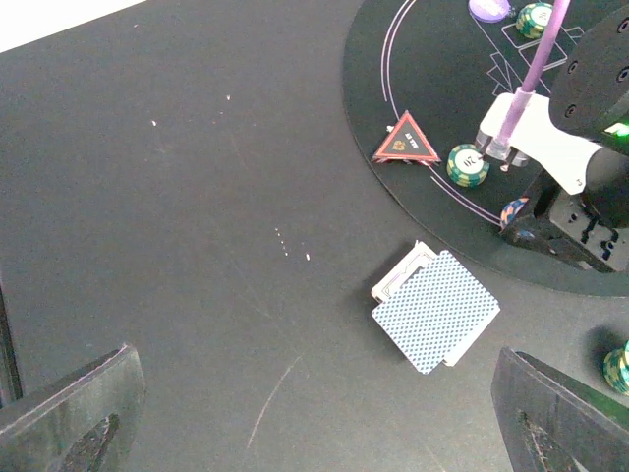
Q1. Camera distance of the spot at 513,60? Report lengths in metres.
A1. 0.432

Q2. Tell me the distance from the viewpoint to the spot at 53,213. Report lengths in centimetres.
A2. 38.4

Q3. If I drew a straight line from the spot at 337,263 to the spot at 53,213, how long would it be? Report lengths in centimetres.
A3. 28.9

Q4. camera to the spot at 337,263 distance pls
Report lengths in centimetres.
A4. 36.2

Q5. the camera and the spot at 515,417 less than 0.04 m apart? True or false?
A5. false

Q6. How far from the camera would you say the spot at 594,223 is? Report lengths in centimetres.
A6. 26.0

